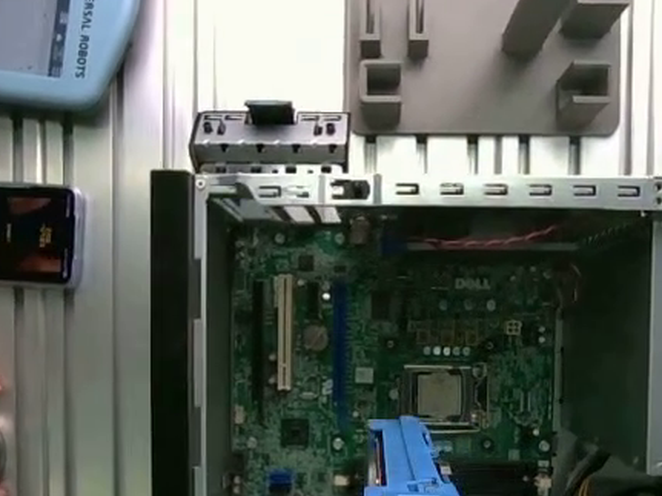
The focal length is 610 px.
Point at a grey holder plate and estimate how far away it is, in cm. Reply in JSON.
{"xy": [504, 48], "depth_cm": 46.0}
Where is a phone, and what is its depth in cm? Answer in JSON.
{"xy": [17, 234], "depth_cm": 46.5}
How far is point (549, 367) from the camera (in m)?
0.460
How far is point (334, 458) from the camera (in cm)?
46.2
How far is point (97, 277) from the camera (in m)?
0.477
